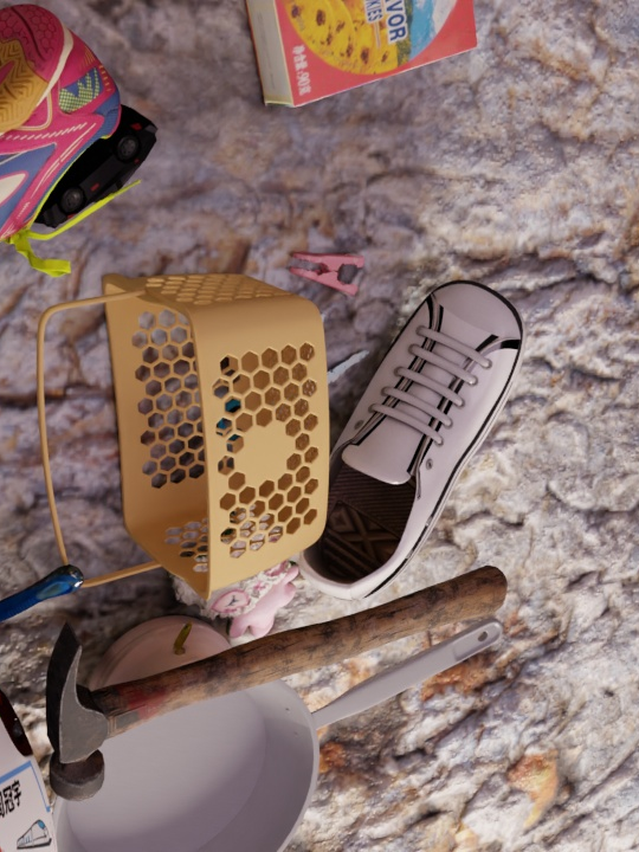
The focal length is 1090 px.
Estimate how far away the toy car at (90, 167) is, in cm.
64.0
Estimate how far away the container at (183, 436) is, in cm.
66.8
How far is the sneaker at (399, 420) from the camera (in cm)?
74.6
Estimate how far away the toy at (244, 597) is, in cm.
78.7
